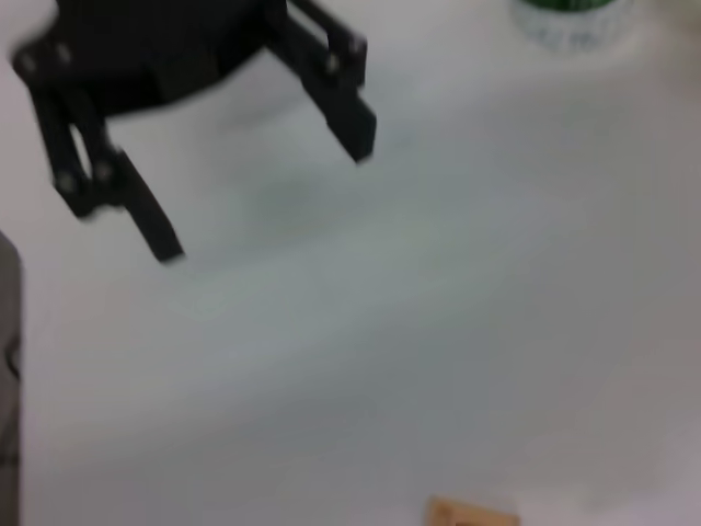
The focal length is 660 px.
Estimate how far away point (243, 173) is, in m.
0.34
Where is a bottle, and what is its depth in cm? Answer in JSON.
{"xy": [567, 26], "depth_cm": 32.0}
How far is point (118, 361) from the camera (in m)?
0.30
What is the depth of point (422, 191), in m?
0.31
